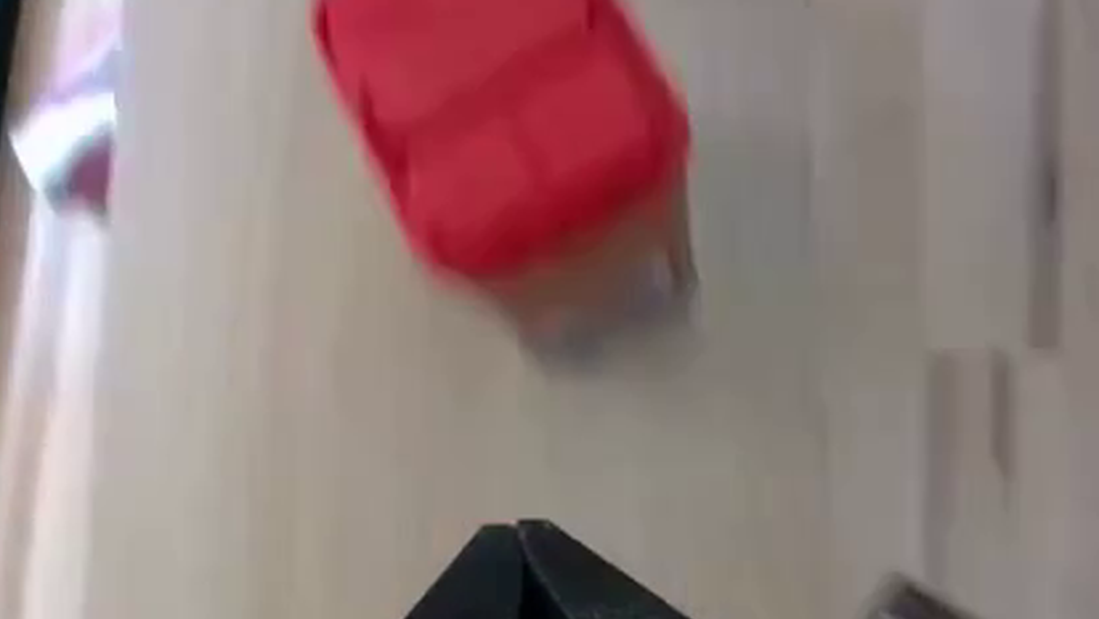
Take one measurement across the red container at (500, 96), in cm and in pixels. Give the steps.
True size ≈ 4.6 cm
Edges: (385, 183), (649, 58)
Apparent size = √((649 − 385)² + (183 − 58)²) = 292 px
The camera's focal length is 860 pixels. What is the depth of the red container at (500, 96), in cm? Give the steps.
Depth = focal length × true size ÷ apparent size = 860 × 4.6 ÷ 292 = 13.5 cm
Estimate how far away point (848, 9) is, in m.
0.345
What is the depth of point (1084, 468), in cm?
30.2
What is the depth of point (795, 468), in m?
0.330
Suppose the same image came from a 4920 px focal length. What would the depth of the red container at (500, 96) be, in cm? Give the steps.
Depth = focal length × true size ÷ apparent size = 4920 × 4.6 ÷ 292 = 77.5 cm
